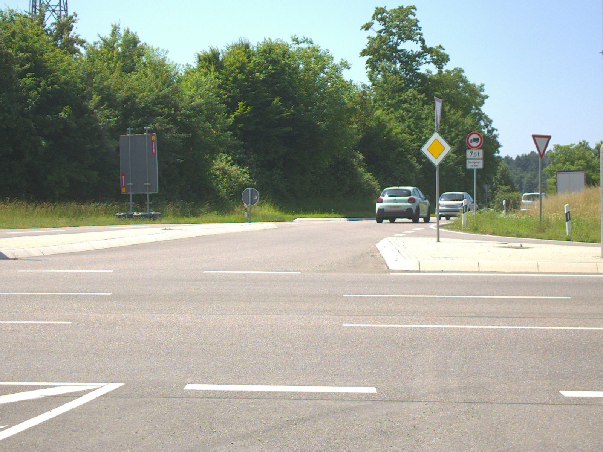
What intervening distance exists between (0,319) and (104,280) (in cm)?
538

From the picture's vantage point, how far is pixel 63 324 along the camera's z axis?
14.2m

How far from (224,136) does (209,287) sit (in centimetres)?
5446

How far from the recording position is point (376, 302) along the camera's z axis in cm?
1691

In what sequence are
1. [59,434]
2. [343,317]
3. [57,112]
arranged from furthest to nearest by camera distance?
[57,112]
[343,317]
[59,434]

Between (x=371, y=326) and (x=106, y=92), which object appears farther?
(x=106, y=92)

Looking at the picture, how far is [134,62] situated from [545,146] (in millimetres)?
36391

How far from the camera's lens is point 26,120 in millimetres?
59692

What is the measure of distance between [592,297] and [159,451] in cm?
1123

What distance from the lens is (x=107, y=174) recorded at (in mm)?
63486

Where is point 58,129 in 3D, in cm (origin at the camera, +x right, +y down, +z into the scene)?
(-1164, -461, 6187)

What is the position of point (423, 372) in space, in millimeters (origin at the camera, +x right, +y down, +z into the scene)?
(1049, 1258, 11163)

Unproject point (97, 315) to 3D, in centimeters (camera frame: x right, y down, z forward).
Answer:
(-240, 105, 1521)

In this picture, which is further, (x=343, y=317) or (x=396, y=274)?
(x=396, y=274)

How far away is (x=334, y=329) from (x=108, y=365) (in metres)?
3.44

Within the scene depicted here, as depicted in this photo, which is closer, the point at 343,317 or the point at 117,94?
the point at 343,317

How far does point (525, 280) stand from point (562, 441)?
12478 millimetres

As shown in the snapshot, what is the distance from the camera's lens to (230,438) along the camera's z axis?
8.26m

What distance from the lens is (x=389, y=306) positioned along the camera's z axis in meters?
16.6

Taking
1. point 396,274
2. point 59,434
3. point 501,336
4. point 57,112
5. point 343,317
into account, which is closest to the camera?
point 59,434

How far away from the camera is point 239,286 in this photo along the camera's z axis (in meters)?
18.9

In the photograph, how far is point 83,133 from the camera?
62.6 meters

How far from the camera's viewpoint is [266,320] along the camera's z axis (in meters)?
14.8
